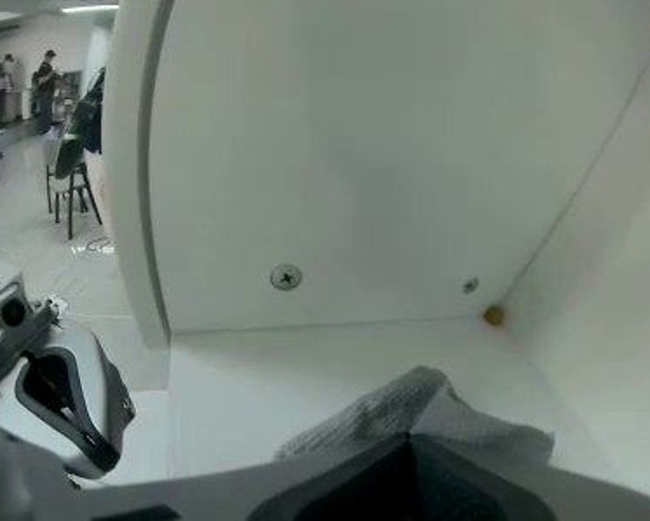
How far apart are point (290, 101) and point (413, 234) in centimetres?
8.3

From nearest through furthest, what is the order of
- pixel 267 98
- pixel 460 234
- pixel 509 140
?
pixel 267 98
pixel 509 140
pixel 460 234

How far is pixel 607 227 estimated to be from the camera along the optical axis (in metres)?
0.112

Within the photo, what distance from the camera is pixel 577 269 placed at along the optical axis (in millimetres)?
132

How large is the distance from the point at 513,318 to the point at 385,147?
180 mm

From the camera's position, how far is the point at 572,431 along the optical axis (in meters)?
0.104

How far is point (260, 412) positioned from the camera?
0.108 m

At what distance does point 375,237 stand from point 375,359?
7.0cm

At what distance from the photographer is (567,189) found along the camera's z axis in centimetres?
13.3

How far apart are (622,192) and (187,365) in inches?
10.86

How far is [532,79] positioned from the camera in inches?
3.55

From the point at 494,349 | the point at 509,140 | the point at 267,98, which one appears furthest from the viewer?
the point at 494,349

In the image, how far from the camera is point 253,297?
0.130m

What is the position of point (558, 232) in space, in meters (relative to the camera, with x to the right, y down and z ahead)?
(0.172, -0.029, 0.149)

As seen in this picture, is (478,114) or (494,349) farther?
(494,349)

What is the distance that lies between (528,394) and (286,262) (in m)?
0.183

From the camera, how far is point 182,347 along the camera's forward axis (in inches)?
4.91

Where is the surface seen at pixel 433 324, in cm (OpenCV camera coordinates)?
(7.7, 4.7, 17.6)

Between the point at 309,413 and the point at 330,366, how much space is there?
29mm

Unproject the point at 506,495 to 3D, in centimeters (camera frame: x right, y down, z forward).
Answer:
(4.2, 6.1, 4.0)

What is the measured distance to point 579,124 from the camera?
0.346 feet

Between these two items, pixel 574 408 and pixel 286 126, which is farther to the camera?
pixel 574 408

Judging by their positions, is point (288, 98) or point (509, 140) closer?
point (288, 98)
